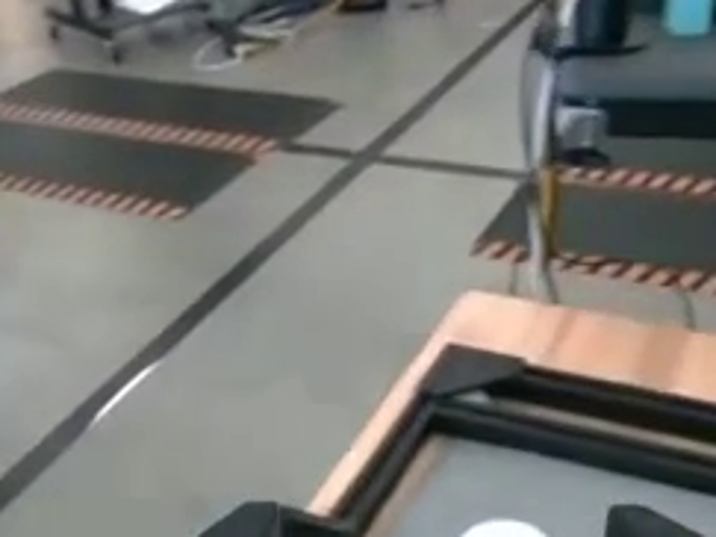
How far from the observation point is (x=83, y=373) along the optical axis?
2196 mm

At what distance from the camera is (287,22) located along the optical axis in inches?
166.49

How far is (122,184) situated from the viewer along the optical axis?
3.039 m

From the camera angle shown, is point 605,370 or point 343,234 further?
point 343,234

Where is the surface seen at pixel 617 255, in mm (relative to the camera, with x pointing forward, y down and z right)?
(2332, -28, 628)

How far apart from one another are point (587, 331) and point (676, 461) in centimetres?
16.4

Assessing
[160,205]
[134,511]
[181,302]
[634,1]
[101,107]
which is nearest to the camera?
[634,1]

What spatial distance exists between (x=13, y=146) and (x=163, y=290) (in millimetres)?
1238

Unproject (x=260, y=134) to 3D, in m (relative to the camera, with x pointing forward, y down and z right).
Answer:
(3.247, -0.437, -0.323)

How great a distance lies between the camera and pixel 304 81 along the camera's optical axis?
3.626m

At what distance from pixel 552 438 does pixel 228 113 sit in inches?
116.29

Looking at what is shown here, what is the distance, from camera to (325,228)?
104.94 inches

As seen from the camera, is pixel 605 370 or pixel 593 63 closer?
pixel 605 370

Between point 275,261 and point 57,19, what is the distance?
2.287 meters

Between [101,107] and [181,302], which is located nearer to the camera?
[181,302]

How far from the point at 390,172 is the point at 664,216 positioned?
83.4cm

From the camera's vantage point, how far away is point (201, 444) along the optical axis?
1.932m

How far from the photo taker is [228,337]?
2.258 metres

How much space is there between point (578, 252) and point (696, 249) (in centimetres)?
28.0

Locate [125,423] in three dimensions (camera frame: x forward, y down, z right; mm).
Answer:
(2016, 331, -497)

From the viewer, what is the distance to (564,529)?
0.547m

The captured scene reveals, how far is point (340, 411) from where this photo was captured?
6.503 ft

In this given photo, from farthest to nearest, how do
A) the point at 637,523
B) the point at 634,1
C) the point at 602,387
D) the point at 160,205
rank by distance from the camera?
the point at 160,205 > the point at 634,1 > the point at 602,387 > the point at 637,523
